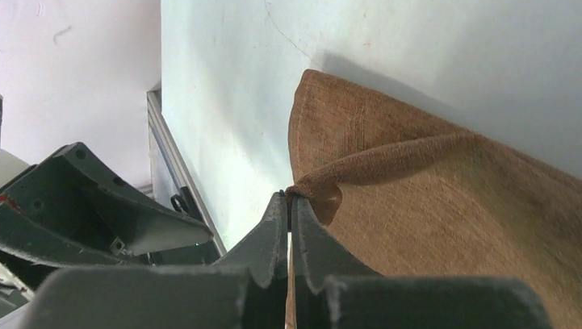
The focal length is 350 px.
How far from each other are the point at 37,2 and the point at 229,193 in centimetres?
36.0

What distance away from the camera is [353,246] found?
0.204 meters

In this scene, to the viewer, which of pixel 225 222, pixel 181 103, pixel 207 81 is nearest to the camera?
pixel 207 81

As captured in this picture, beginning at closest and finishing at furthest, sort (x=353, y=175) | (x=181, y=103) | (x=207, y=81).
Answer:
(x=353, y=175) < (x=207, y=81) < (x=181, y=103)

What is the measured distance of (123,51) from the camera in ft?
1.809

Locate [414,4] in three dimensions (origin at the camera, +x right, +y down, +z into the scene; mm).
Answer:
(51, -67, 142)

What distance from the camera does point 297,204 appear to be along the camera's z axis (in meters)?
0.123

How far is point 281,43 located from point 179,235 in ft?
0.522

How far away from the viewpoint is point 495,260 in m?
0.135

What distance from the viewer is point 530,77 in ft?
0.371

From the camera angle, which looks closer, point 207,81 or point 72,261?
point 72,261

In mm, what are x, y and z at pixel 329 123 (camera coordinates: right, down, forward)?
(20, -21, 180)

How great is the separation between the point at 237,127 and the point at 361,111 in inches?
7.11

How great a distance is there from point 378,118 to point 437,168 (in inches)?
1.36

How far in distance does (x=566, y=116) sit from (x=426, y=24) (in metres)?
0.062

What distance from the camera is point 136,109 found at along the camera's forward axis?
2.135ft

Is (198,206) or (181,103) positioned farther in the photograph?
(198,206)

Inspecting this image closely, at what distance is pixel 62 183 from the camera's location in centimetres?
24.6

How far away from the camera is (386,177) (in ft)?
0.506

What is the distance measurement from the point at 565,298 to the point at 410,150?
72 mm

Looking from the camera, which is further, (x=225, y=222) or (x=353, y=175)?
(x=225, y=222)

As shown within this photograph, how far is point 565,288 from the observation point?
0.372ft

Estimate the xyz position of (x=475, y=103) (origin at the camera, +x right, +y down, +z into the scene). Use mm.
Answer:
(70, -23, 131)
